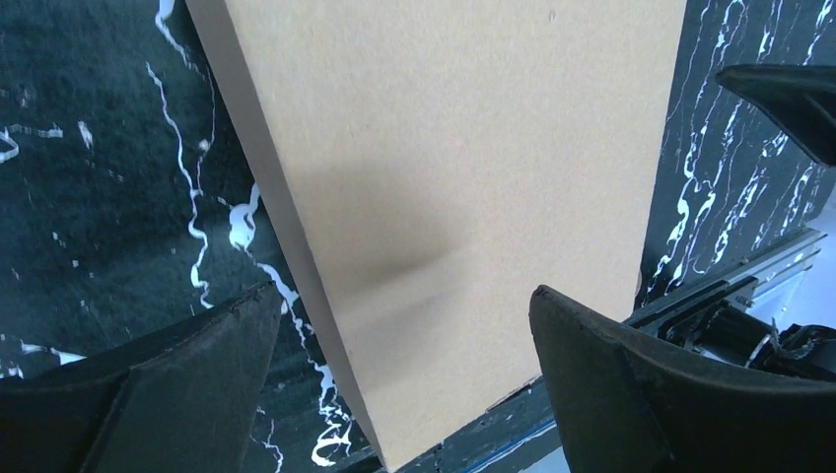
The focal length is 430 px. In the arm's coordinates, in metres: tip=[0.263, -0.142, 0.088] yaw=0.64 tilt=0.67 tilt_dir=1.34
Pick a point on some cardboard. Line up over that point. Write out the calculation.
Cardboard: at (451, 122)
Where the gripper would land: (390, 278)
Offset right in the picture ~ 0.024 m
Offset up in the picture ~ 0.054 m
Picture right, in the arm's axes = (cos(yaw), sin(yaw)) = (cos(0.64), sin(0.64)) = (0.802, 0.597)
Picture up, in the arm's axes = (-sin(yaw), cos(yaw)) = (-0.597, 0.802)
Move = offset right * picture right + offset up * picture up = 0.024 * (0.802, 0.597) + 0.054 * (-0.597, 0.802) = (-0.013, 0.058) m
Goal = tip + move = (0.263, -0.142) + (-0.013, 0.058) = (0.250, -0.084) m
Distance to move = sqrt((-0.013)**2 + 0.058**2) = 0.059 m
Lined up before moving (within 0.02 m)? 0.059 >= 0.02, so no
